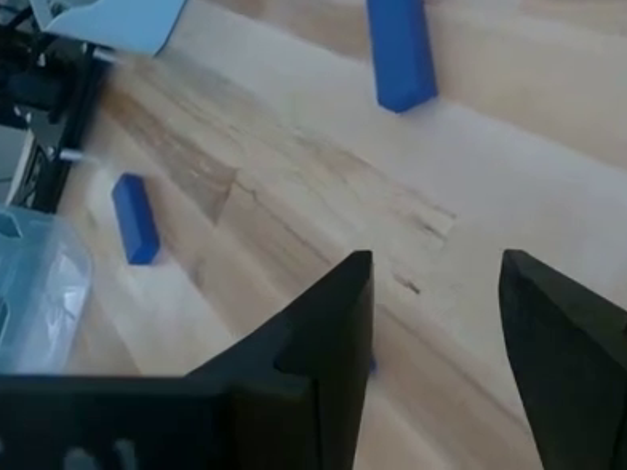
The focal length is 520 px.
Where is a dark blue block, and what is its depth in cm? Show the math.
Pixel: (399, 27)
Opposite edges: (369, 33), (425, 27)
Size in the image = sqrt((425 - 369)**2 + (33 - 27)**2) = 56 px
True size ~ 2.8 cm
Depth = focal length * true size / size in the image = 520 * 2.8 / 56 = 26.0 cm
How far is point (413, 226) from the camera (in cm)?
23.4
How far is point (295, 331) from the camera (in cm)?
6.9
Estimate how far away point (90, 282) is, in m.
0.460
